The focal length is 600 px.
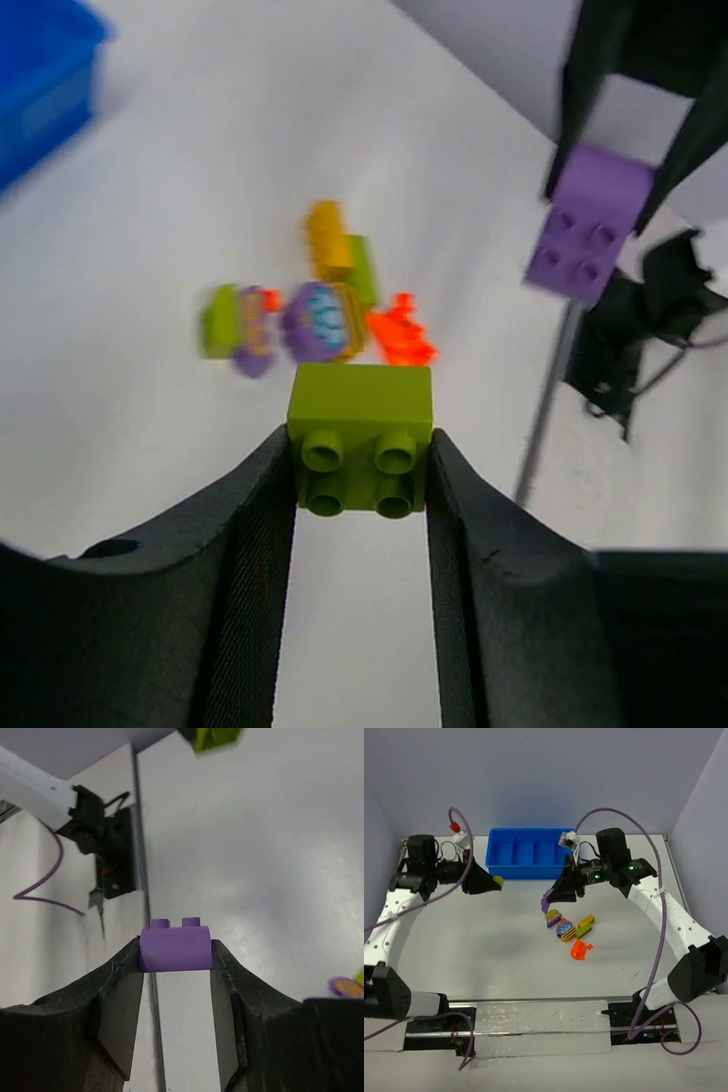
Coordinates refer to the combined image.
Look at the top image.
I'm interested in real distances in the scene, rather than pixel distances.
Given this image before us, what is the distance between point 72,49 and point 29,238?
0.125 meters

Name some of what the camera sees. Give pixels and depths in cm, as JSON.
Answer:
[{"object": "olive-green brick", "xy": [358, 440], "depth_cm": 12.8}]

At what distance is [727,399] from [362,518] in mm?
561

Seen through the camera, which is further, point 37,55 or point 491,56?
point 491,56

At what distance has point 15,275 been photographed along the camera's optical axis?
1.296 ft

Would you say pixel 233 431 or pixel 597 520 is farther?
pixel 597 520

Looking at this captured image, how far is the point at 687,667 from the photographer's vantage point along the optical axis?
29 millimetres

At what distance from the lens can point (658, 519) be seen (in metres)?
0.608

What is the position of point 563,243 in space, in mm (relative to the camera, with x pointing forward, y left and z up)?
(230, -78, 47)

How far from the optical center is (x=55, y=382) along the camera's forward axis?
15.04 inches

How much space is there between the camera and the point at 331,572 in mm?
420

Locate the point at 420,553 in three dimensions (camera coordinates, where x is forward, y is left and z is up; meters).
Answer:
(0.458, -0.044, -0.146)

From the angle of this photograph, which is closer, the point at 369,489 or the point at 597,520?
the point at 369,489

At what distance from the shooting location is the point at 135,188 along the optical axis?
458mm

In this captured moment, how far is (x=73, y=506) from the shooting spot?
361 mm

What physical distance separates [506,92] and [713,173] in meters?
0.296

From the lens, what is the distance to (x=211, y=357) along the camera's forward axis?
0.431m

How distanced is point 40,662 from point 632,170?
0.231 m
